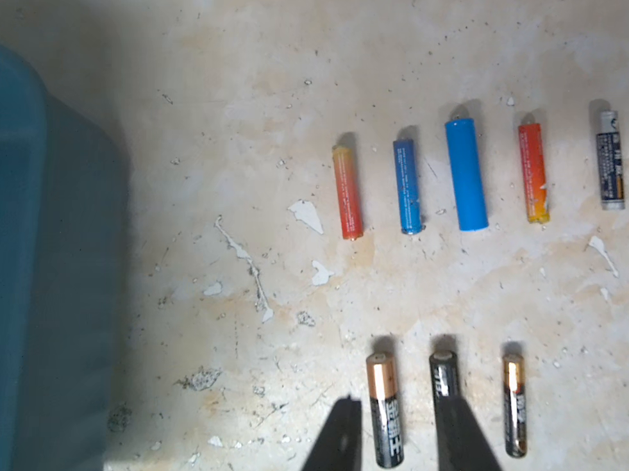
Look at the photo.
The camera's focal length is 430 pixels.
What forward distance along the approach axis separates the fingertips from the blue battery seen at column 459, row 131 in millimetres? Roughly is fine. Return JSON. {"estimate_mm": 124}
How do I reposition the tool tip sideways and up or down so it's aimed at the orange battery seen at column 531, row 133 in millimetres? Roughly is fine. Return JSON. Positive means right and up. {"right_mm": 68, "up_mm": 17}
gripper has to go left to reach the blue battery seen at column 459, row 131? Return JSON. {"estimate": false}
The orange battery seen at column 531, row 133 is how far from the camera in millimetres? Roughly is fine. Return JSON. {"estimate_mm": 197}
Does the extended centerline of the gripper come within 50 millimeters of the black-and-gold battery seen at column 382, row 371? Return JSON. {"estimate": false}
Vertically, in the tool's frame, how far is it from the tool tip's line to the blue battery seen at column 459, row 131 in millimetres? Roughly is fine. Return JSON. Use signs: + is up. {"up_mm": 18}
